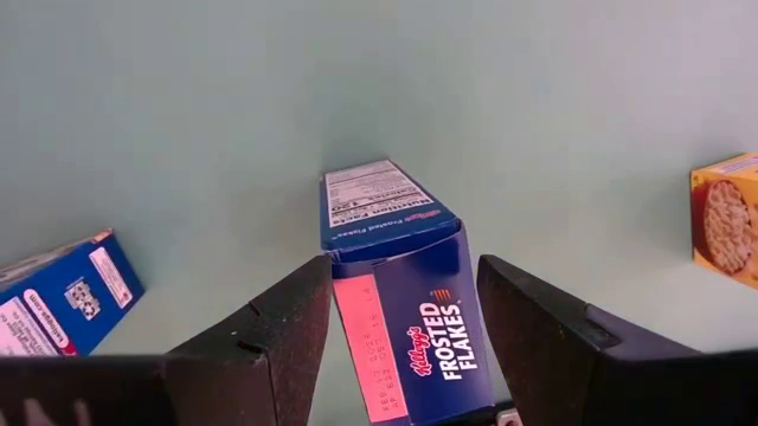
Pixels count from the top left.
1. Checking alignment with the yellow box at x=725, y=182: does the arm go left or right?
right
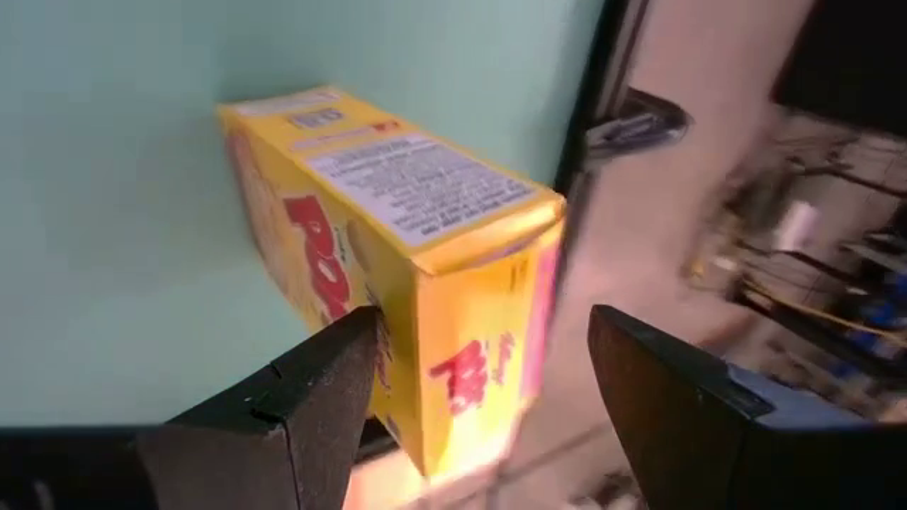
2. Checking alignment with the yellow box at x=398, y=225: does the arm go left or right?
left
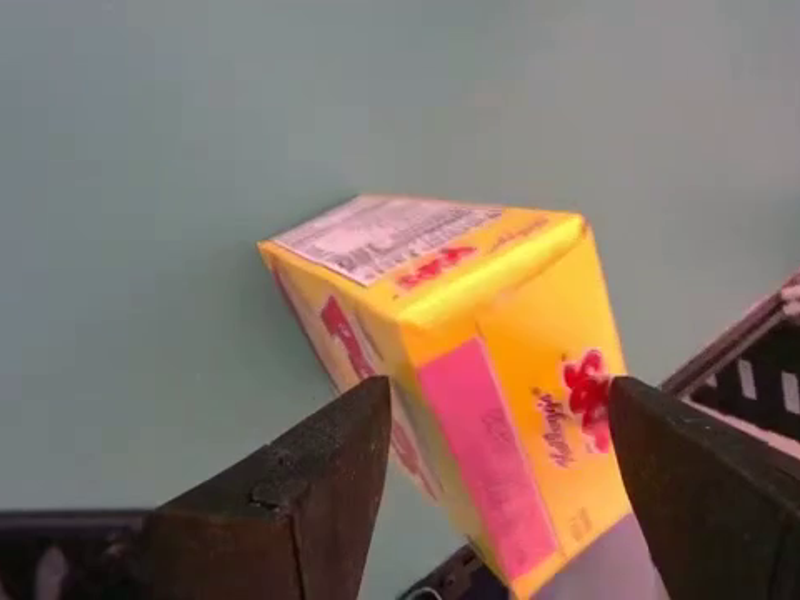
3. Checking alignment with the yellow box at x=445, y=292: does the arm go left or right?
left
